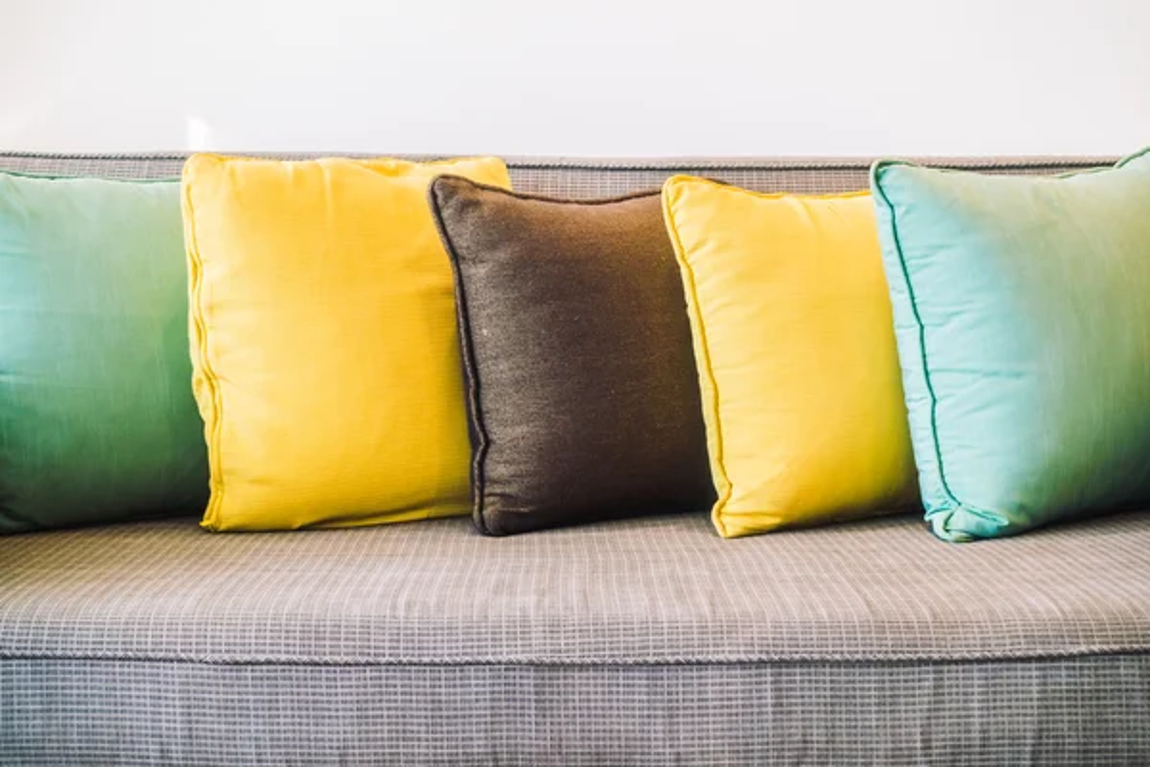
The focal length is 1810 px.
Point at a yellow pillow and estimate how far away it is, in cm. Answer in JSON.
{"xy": [326, 340], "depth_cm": 213.3}
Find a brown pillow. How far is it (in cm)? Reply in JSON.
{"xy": [572, 357], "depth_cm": 212.6}
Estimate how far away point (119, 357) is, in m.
2.157
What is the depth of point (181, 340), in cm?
219.4
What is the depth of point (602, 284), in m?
2.152
